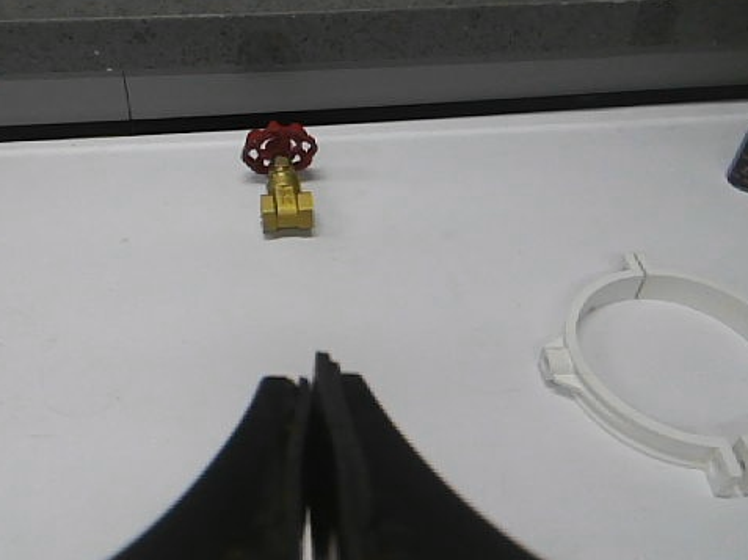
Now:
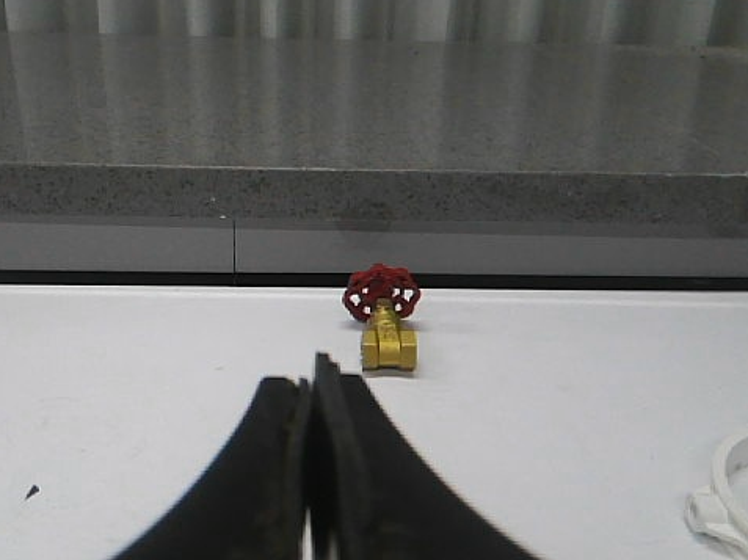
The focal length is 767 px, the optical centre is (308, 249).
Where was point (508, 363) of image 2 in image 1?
[400, 211]
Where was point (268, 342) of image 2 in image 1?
[171, 205]
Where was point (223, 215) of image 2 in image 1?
[109, 68]
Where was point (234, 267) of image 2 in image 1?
[129, 115]
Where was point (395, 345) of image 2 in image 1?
[293, 209]
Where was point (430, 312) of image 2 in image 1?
[325, 157]
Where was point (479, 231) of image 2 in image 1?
[375, 67]
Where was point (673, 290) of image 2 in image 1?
[561, 111]
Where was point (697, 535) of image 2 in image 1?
[546, 382]
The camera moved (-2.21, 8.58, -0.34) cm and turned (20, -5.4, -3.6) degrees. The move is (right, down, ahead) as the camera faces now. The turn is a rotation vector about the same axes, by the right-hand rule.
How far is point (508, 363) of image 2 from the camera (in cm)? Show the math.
Same point in image 1: (400, 211)
Lens distortion: small
With the camera's turn undone = (400, 211) rotated by (-20, 5.4, 3.6) degrees = (475, 496)
Disparity in y = 496 - 363 = 133 px
Pixels from centre = 496 - 249 = 247 px
Depth = (focal length * move down - pixels from centre * move ahead) / disparity = (767 * 8.58 - 247 * (-0.34)) / 133 = (6580.86 - (-83.98)) / 133 = 6664.84 / 133 = 50.1 cm
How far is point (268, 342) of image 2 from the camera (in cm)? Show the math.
Same point in image 1: (171, 205)
Lens distortion: small
With the camera's turn undone = (171, 205) rotated by (-20, 5.4, 3.6) degrees = (236, 472)
Disparity in y = 472 - 342 = 130 px
Pixels from centre = 472 - 249 = 223 px
Depth = (focal length * move down - pixels from centre * move ahead) / disparity = (767 * 8.58 - 223 * (-0.34)) / 130 = (6580.86 - (-75.82)) / 130 = 6656.68 / 130 = 51.2 cm
